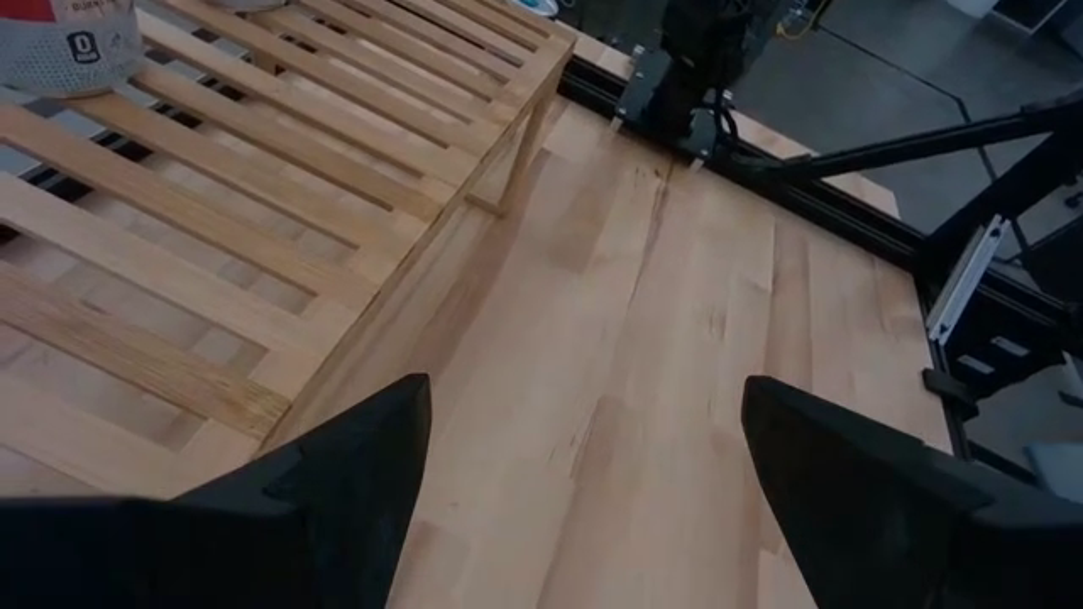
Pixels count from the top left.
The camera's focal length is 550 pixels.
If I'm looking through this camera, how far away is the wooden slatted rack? It's 32.6 cm away.
